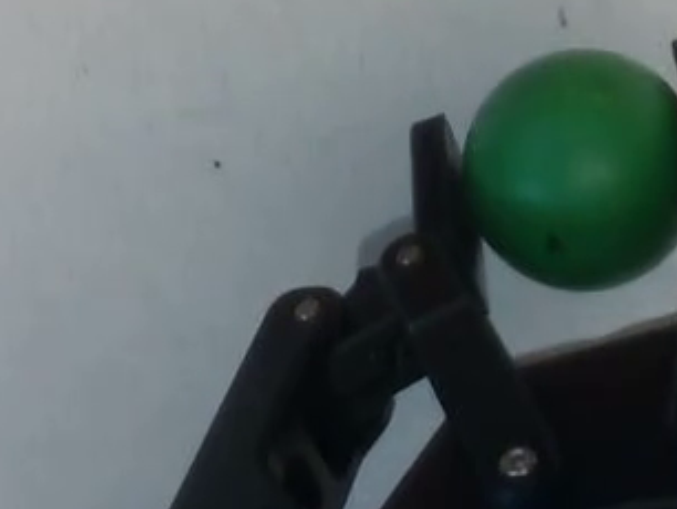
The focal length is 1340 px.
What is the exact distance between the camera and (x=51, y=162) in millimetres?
428

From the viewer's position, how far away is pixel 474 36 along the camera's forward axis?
37.2 cm

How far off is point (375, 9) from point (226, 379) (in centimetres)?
14.8

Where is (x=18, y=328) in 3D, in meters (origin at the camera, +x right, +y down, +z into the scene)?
(-0.110, 0.026, 0.470)

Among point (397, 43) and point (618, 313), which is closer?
point (397, 43)

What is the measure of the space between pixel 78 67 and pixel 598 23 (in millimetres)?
153

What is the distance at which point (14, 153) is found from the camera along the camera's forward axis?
42.9 centimetres

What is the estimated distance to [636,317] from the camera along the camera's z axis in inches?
15.98

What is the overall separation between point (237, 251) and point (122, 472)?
11.6cm

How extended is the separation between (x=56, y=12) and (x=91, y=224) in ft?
0.236

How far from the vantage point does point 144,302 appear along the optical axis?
450 millimetres

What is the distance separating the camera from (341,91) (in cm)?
39.1

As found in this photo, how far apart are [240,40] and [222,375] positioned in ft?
0.408

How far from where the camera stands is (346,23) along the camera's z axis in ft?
1.243

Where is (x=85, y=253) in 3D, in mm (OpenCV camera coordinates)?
(-82, 0, 445)

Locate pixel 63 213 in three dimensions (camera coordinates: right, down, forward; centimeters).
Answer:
(-8.8, -1.3, 43.8)

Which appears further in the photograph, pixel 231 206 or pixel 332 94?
pixel 231 206

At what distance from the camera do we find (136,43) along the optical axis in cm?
39.8

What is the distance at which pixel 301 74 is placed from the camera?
0.391m
